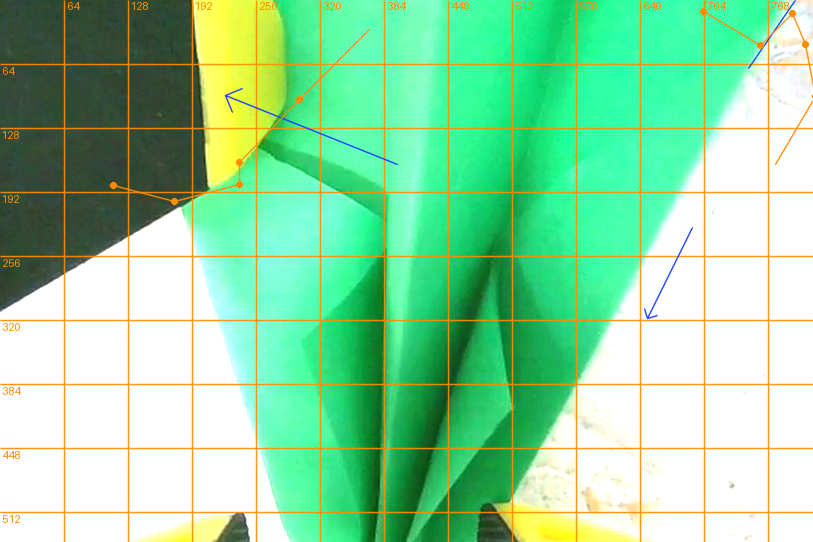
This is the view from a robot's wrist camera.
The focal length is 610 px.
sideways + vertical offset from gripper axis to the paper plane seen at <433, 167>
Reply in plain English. The move is 0.012 meters to the right and 0.050 meters up.
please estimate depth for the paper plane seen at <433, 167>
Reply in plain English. Close to 0.100 meters.
